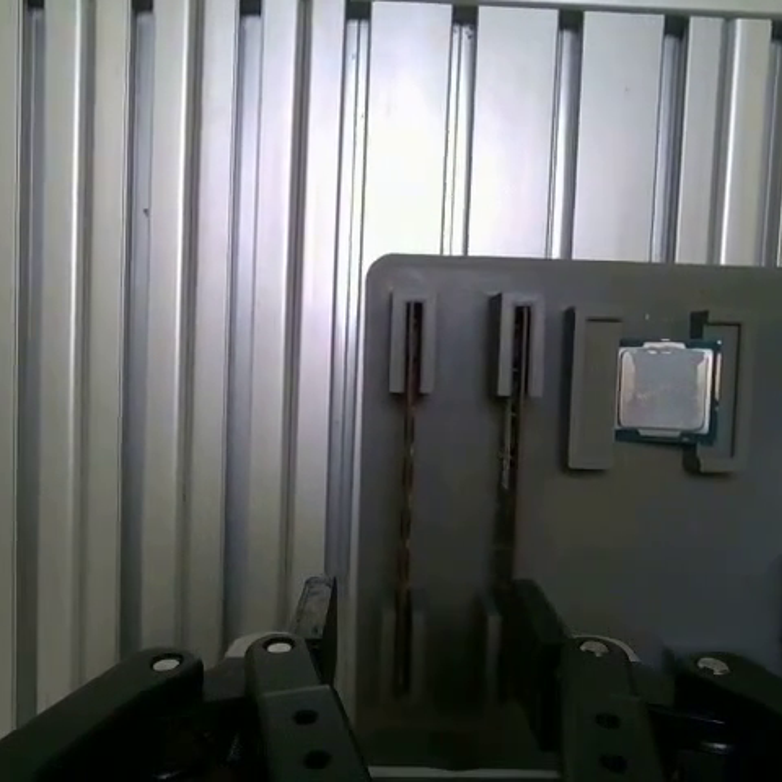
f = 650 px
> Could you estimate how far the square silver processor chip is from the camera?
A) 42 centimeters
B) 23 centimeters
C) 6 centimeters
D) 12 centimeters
B) 23 centimeters
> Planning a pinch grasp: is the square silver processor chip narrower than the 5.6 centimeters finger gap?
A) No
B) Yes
B) Yes
